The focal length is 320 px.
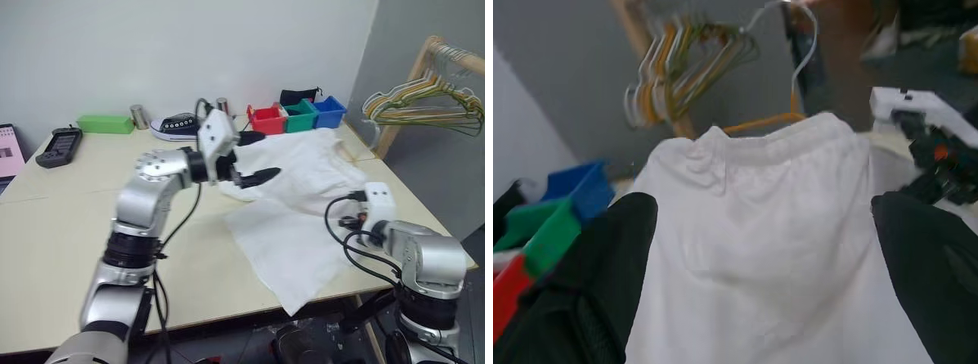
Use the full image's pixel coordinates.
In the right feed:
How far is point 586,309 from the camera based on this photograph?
0.061 m

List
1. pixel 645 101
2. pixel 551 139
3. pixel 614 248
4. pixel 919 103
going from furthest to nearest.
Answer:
pixel 551 139, pixel 645 101, pixel 919 103, pixel 614 248

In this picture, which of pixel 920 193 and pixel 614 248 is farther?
pixel 920 193

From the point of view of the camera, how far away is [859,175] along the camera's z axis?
0.788 feet

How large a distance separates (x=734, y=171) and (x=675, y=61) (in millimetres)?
298

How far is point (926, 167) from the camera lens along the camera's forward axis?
23.5 cm

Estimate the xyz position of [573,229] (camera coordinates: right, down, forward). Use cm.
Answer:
(-28.5, 8.3, 56.9)

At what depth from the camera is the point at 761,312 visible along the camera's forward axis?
0.773 ft

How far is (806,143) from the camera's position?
0.233 m

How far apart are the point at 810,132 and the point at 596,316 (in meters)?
0.199

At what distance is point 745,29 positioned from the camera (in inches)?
23.84

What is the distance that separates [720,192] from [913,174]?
0.148 meters

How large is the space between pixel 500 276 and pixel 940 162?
527 millimetres

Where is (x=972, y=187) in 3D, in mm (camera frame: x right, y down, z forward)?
(172, 4, 231)

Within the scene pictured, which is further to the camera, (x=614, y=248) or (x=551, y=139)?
(x=551, y=139)

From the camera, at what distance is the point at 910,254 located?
82mm

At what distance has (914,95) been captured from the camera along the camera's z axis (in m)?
0.228
